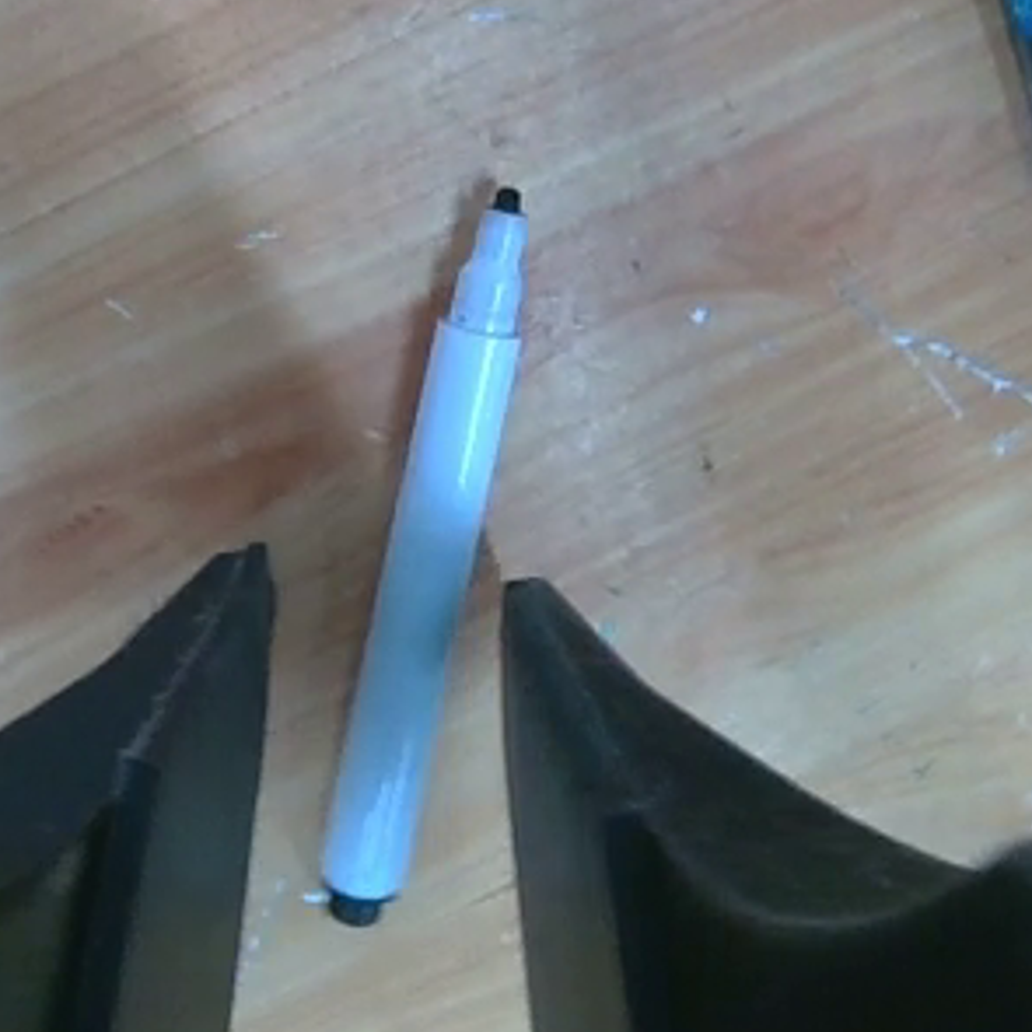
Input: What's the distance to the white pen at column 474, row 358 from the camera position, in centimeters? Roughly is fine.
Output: 14 centimeters, roughly.
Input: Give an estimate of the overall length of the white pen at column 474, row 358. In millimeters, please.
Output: It's 86 millimeters long.
